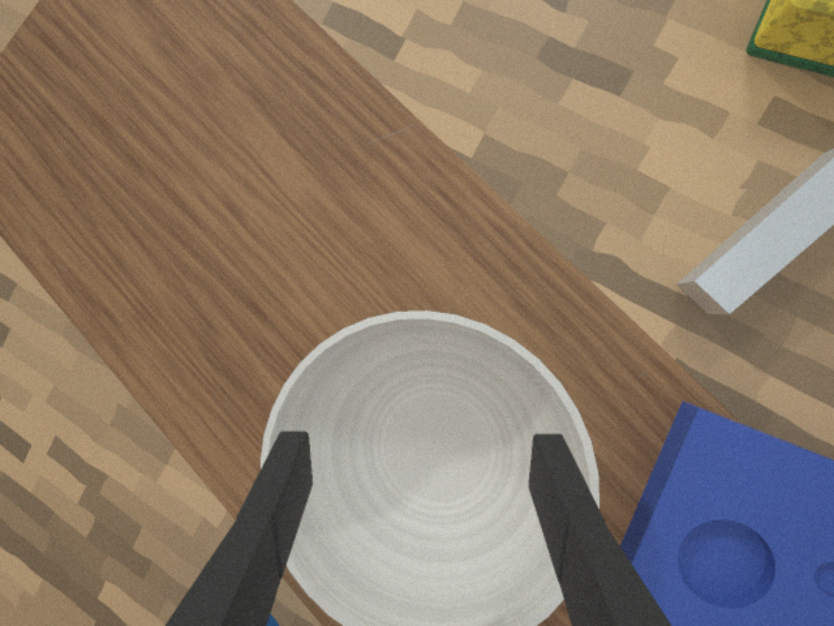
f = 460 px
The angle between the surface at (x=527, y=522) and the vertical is 40°.
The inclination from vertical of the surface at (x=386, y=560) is 35°.
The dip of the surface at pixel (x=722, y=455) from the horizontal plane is 0°.
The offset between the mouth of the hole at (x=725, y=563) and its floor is 0.7 centimeters.
